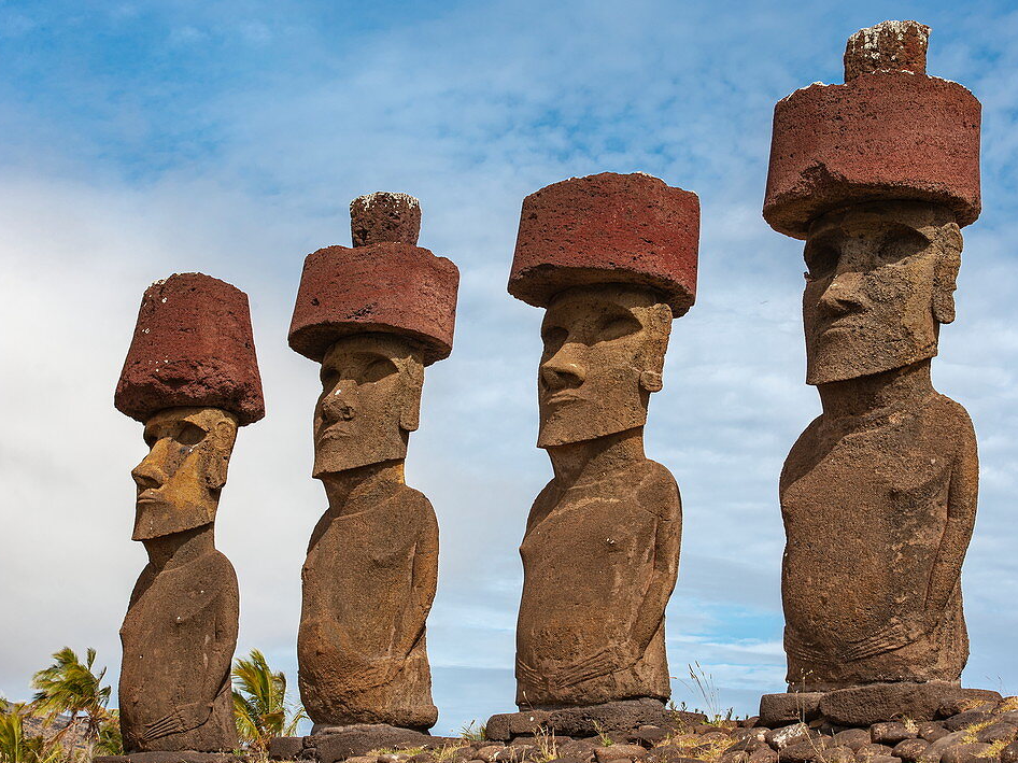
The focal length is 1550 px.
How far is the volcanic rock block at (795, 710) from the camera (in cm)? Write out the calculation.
Opposite edges: (758, 712), (819, 707)
True size ≈ 36.2 cm
Apparent size = √((819 - 758)² + (712 - 707)²) = 61 px
Depth = focal length × true size / apparent size = 1550 × 36.2 / 61 = 919.8 cm
